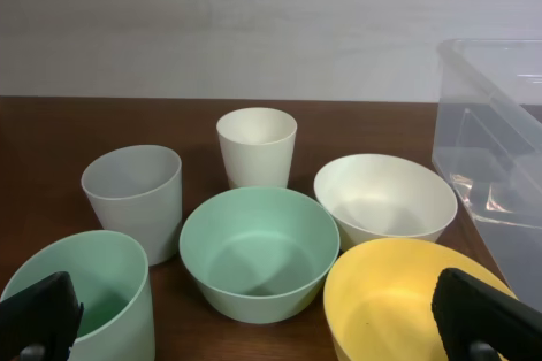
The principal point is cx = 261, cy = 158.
Express the location of the green cup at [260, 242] relative to the camera as a 3D vector in mm, with the axes being x right, y down, z forward. -> [0, 74, 332]
